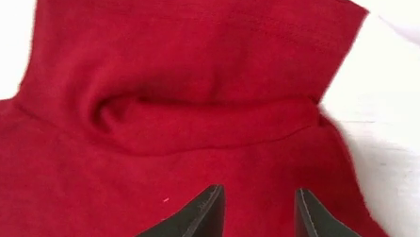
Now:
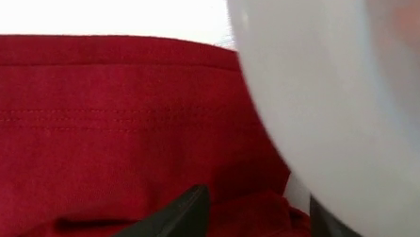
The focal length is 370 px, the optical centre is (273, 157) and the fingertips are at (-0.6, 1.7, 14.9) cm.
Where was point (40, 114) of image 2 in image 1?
[151, 3]
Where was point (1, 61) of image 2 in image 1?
out of view
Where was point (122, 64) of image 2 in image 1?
out of view
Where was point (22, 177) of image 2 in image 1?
[126, 49]
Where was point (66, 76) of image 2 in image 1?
out of view
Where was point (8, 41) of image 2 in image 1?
out of view
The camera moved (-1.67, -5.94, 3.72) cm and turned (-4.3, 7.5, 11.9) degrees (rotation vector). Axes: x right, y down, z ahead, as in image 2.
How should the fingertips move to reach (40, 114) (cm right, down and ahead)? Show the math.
In image 1: (151, 3)
Lens distortion: small
With the camera's turn undone = (151, 3) rotated by (4.3, -7.5, -11.9) degrees = (54, -4)
Shift in y = -4 − 114 = -118 px
Pixels from centre = -4 − 157 = -161 px
Depth = (focal length × move down − pixels from centre × move ahead) ÷ shift = (370 × (-5.94) − (-161) × 3.72) ÷ (-118) = (-2197.8 − (-598.92)) ÷ (-118) = -1598.88 ÷ (-118) = 13.5 cm
Right of the camera = (x − centre x) × depth ÷ focal length = (40 − 273) × 13.5 ÷ 370 = -8.5 cm
Down from the camera = (y − centre y) × depth ÷ focal length = (114 − 157) × 13.5 ÷ 370 = -1.6 cm
From the fingertips = (right, down, depth) − fingertips = (-8.5, -1.6, 13.5) − (-0.6, 1.7, 14.9) = (-7.9, -3.3, -1.4) cm
Between the fingers? no
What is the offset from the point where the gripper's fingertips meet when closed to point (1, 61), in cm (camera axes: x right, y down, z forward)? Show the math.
In image 1: out of view, so can't triangulate
Depth by eye ≈ 13.8 cm
Right of the camera ≈ -10.3 cm
Down from the camera ≈ -3.6 cm
From the fingertips = (right, down, depth) − fingertips = (-10.3, -3.6, 13.8) − (-0.6, 1.7, 14.9) = (-9.7, -5.3, -1.1) cm
Between the fingers? no
